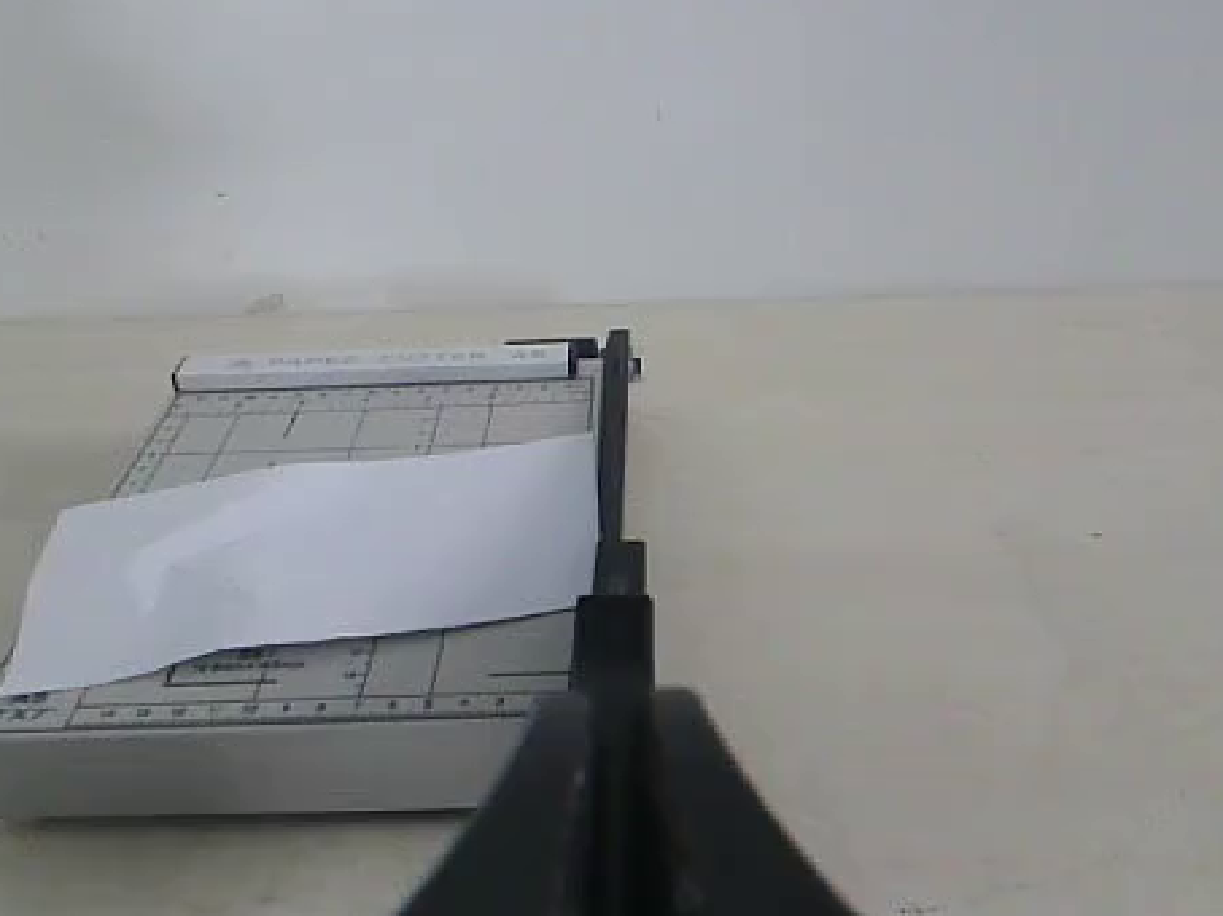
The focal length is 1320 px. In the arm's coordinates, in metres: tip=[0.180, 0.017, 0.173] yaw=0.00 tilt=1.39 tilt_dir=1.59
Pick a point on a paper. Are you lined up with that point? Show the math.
Paper: at (416, 542)
Where the gripper would land, going straight down: below the picture
Error right in the picture ≈ -0.077 m
Error up in the picture ≈ 0.273 m
Picture right, in the arm's axes = (cos(yaw), sin(yaw)) = (cos(0.00), sin(0.00)) = (1.000, 0.000)
Picture up, in the arm's axes = (-sin(yaw), cos(yaw)) = (0.000, 1.000)
Move = error right × picture right + error up × picture up = -0.077 × (1.000, 0.000) + 0.273 × (0.000, 1.000) = (-0.077, 0.273) m
New position = tip + move = (0.180, 0.017) + (-0.077, 0.273) = (0.103, 0.290) m
Distance to move = √((-0.077)² + 0.273²) = 0.284 m
Lined up (within 0.02 m)? 0.284 ≥ 0.02, so no
